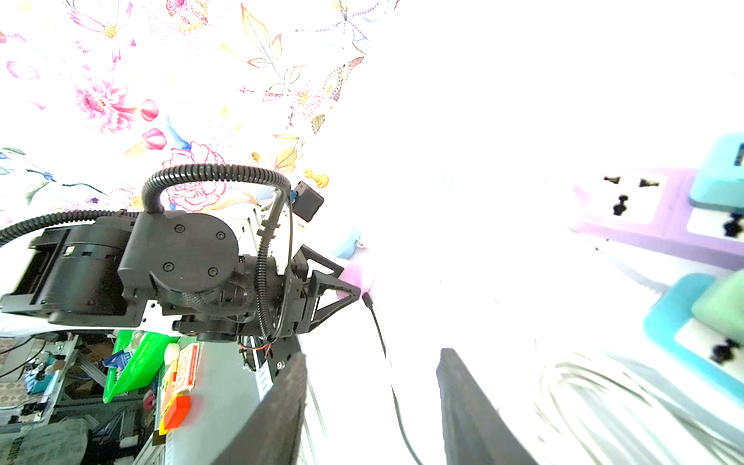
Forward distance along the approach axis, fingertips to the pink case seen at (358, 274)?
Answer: About 8.7 in, forward only.
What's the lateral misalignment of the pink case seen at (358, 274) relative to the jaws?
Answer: Roughly 0.4 in to the left for the pink case seen at (358, 274).
